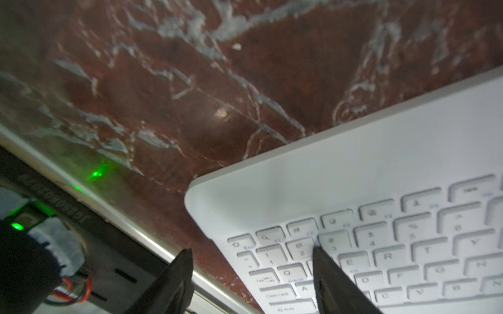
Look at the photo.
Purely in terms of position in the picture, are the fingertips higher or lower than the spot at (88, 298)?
The fingertips are higher in the picture.

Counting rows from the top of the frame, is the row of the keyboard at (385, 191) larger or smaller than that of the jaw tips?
The row number is smaller for the keyboard at (385, 191).

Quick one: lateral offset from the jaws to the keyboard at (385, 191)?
2.2 inches right, roughly.

